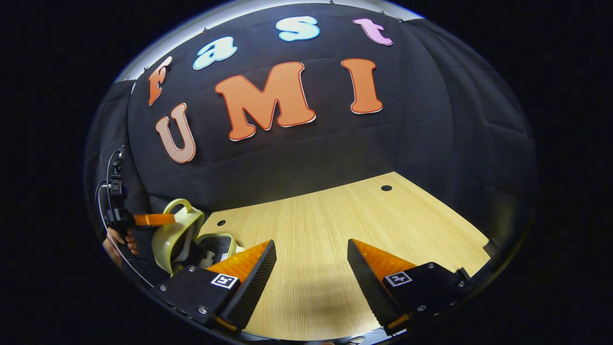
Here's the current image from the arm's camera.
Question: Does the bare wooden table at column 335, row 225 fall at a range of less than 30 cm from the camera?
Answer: No

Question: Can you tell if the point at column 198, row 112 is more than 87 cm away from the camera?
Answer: No

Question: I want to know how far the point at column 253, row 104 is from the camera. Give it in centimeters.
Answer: About 53.8 cm from the camera.

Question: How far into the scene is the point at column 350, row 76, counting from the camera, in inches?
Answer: About 19.8 in from the camera.

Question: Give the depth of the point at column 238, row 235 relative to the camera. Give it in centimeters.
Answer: I'd estimate 58.5 cm.

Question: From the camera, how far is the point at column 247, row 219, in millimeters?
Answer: Estimated at 696 mm.

